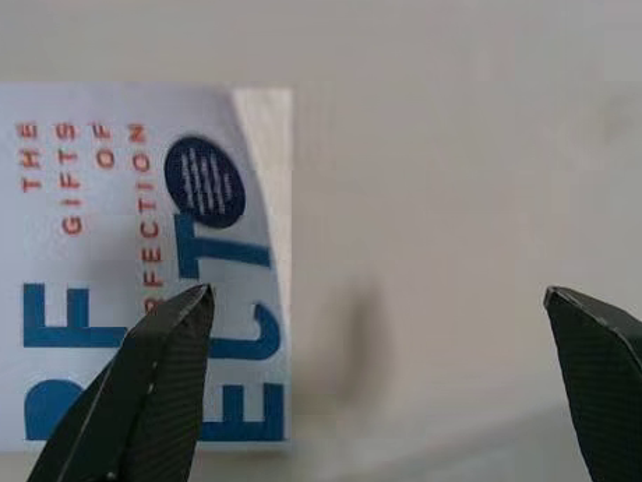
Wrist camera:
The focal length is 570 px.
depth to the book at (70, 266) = 0.160m
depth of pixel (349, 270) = 0.186m
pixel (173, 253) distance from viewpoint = 0.166m
